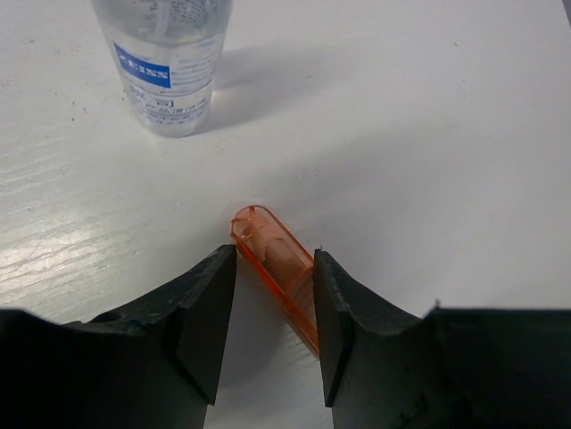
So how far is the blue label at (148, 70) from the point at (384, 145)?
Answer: Approximately 12.2 centimeters.
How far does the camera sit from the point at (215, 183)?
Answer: Approximately 15.0 centimeters.
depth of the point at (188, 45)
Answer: Approximately 7.8 centimeters.
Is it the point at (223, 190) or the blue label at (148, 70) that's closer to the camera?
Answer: The blue label at (148, 70).
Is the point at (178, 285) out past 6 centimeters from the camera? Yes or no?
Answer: Yes.
